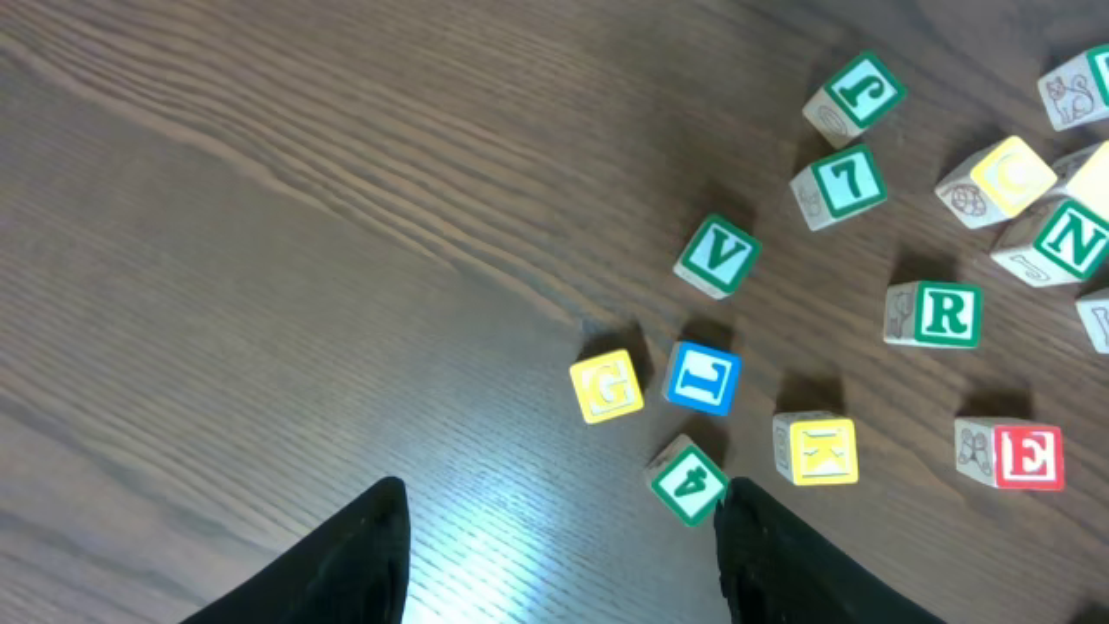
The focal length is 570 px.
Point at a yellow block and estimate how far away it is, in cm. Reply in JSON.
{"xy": [602, 375], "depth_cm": 27.6}
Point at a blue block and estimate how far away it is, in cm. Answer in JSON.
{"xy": [702, 375], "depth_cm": 27.2}
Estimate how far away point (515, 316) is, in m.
0.31
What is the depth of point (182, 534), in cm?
32.2
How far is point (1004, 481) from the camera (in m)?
0.26
